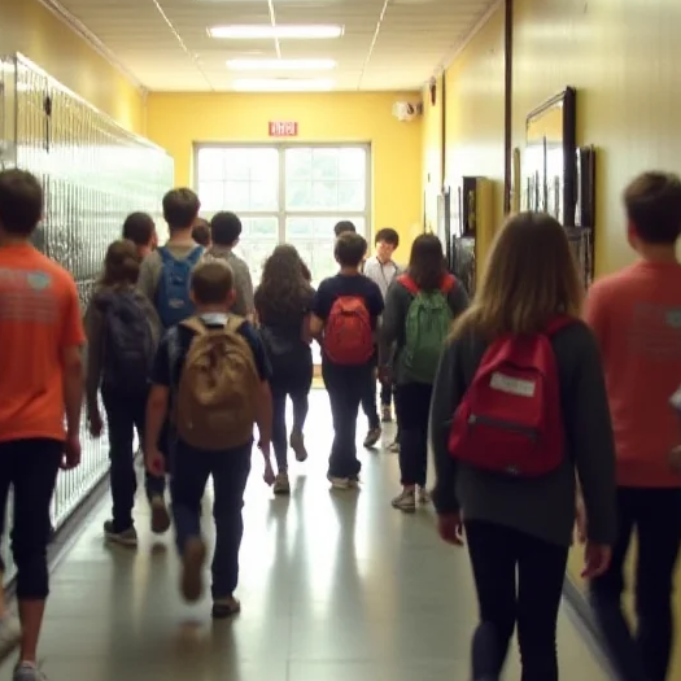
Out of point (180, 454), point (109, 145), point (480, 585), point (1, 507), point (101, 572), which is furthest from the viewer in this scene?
point (109, 145)

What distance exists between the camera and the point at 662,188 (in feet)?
12.9

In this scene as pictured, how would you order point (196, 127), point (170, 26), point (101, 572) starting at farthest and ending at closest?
1. point (196, 127)
2. point (170, 26)
3. point (101, 572)

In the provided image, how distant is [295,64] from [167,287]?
7570mm

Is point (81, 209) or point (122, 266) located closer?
point (122, 266)

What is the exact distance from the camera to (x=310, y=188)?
17979 millimetres

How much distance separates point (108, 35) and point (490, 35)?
3.30 meters

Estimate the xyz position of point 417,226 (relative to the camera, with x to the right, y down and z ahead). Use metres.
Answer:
(0.87, -1.31, 17.31)

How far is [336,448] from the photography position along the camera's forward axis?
891cm

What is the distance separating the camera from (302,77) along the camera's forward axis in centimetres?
1558

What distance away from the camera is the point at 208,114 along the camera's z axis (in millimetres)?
17472

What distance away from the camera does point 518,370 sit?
351cm

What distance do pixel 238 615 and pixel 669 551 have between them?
7.76 feet

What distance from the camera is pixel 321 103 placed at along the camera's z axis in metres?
17.5

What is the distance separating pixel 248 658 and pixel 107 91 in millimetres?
9172

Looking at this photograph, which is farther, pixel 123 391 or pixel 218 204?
pixel 218 204

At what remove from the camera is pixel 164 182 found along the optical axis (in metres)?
13.2

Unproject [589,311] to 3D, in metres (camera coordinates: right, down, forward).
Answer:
(0.64, -0.07, 3.91)

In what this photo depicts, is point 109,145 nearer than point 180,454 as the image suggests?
No

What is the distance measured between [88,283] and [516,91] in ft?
9.41

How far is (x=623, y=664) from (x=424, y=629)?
188cm

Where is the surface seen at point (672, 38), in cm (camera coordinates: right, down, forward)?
(108, -99, 500)

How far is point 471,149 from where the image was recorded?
11.7 m
